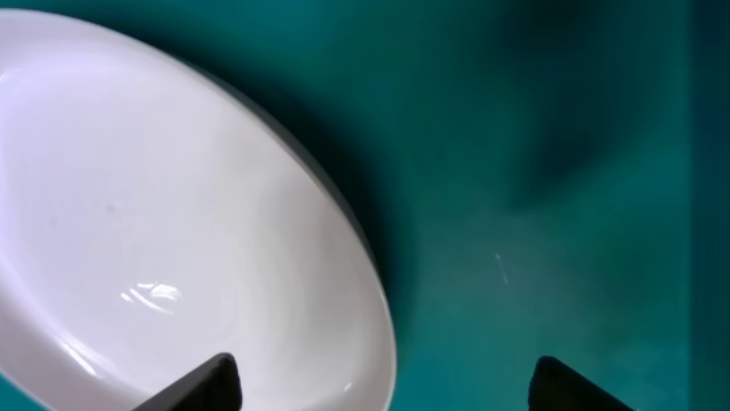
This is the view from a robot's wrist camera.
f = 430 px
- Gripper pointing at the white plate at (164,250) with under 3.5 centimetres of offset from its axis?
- No.
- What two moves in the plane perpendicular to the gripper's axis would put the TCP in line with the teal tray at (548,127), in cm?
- Right: 4.2 centimetres and up: 4.7 centimetres.
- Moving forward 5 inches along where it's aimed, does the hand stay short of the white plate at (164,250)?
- No.
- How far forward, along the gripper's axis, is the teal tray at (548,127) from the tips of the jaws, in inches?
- 1.5 inches.
